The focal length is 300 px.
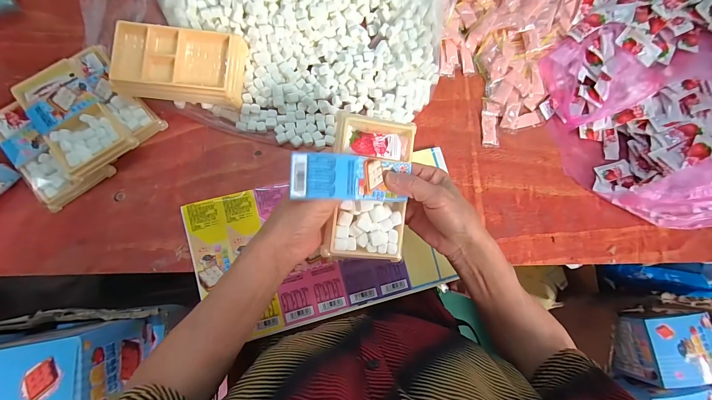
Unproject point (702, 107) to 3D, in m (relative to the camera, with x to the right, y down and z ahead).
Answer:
(0.480, -0.129, 0.422)

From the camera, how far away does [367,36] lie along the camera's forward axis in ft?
1.394

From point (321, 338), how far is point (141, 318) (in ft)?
0.884

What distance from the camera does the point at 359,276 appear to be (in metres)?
0.381

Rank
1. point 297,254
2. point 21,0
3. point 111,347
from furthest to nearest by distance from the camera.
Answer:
point 21,0, point 111,347, point 297,254

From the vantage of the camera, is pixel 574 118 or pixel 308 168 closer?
pixel 308 168

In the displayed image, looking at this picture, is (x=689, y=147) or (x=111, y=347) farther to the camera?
(x=689, y=147)

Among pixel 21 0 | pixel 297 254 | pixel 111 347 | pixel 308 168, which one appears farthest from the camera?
pixel 21 0

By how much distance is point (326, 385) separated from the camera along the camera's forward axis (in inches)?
9.39

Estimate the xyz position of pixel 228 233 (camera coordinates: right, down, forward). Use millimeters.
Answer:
(-153, 40, 366)

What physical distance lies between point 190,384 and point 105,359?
0.160 meters

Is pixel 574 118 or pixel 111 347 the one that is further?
pixel 574 118

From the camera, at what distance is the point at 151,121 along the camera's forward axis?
37.5 centimetres

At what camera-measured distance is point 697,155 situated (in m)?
0.407

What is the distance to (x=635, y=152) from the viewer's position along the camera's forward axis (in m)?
0.443

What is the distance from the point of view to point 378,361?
27.8 centimetres

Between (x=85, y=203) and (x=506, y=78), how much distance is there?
57.2cm

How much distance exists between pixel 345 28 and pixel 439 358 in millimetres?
416

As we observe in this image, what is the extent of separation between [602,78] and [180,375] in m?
0.616

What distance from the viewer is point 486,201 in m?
0.419

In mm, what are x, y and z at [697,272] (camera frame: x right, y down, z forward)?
(861, 182, 766)

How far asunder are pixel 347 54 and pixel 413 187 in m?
0.240

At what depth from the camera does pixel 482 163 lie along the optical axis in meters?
0.427
